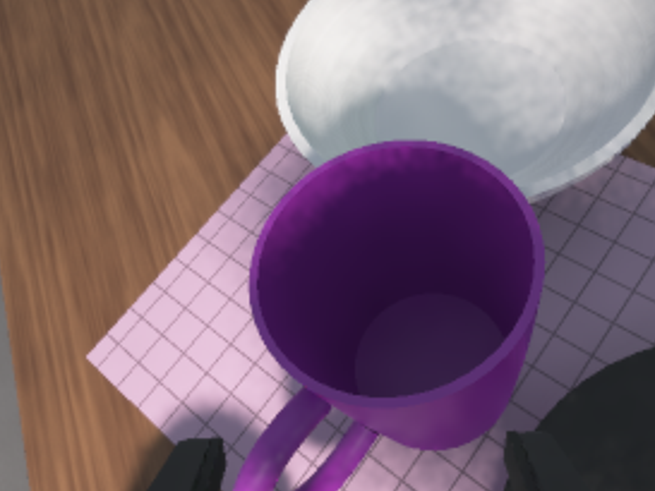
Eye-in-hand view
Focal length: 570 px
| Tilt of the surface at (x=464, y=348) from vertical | 90 degrees |
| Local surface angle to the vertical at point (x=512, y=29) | 53 degrees |
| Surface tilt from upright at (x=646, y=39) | 28 degrees |
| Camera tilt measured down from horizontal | 57 degrees |
